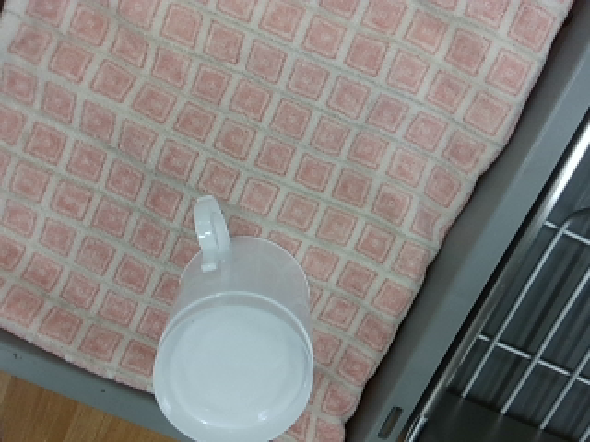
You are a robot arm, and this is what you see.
Let me know the depth of the spot at pixel (472,48). Reply in plain English.
Answer:
269 millimetres.
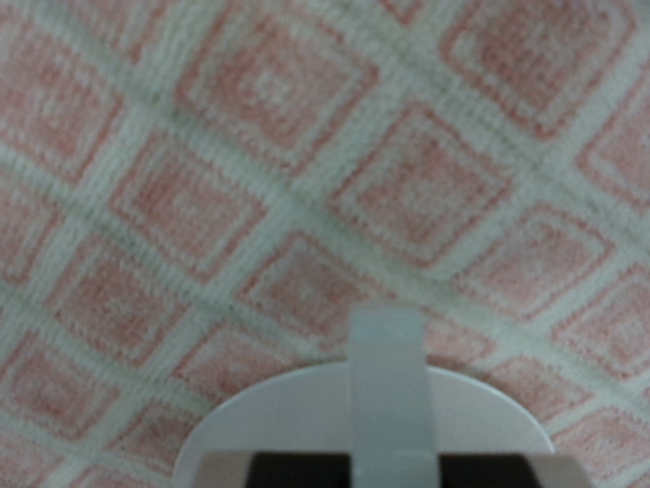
Let me know the depth of the spot at pixel (468,92). Reply in plain English.
Answer:
75 millimetres.
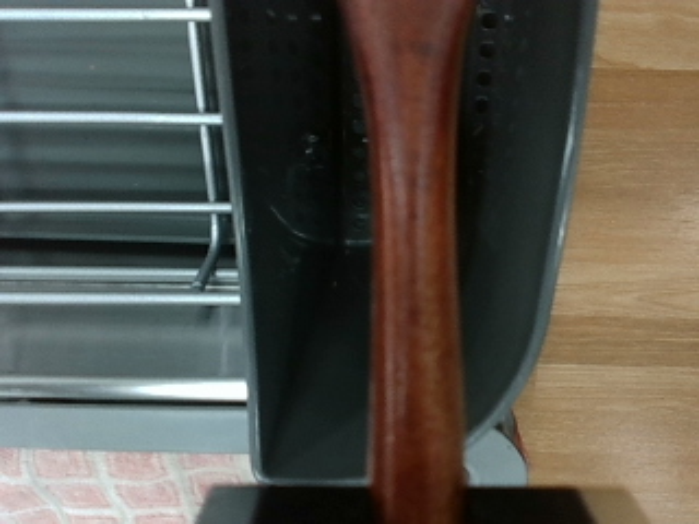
Let me know the depth of the spot at pixel (582,51). Reply in plain English.
Answer:
96 millimetres.
